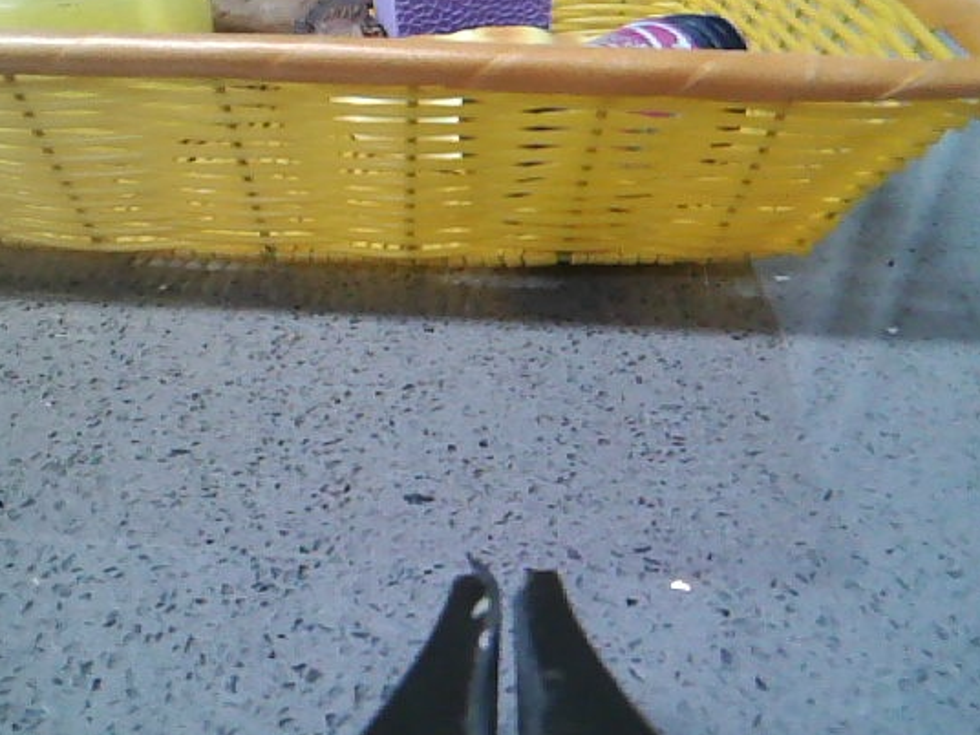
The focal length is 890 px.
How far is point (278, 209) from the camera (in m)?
0.23
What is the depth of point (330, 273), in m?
0.26
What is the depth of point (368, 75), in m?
0.19
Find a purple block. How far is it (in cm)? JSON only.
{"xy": [414, 2], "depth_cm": 32.4}
